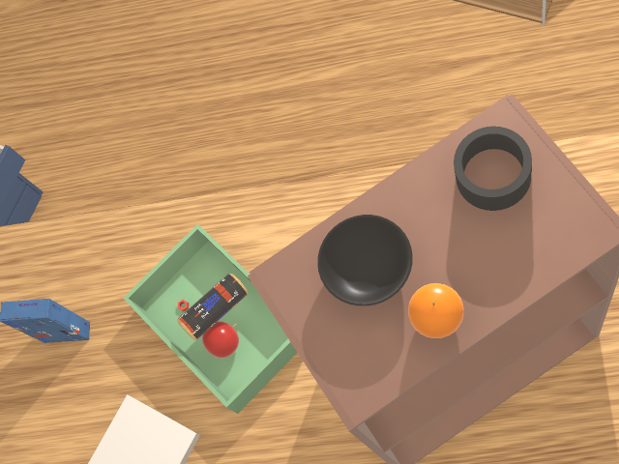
Question: Does the roll of tape at (488, 142) surpass 17 centimeters in width?
Answer: nope

Question: Does the can at (212, 306) surpass 2 centimeters in width?
Answer: yep

Question: Does the bowl at (365, 260) surpass 20 centimeters in width?
Answer: nope

Question: Tell me the actual length of the can at (212, 306). (in cm) No need to be exact.
Answer: 14 centimeters

Question: Compute the depth of the bowl at (365, 260) in camera coordinates. (in cm) No need to be exact.
Answer: 125 centimeters

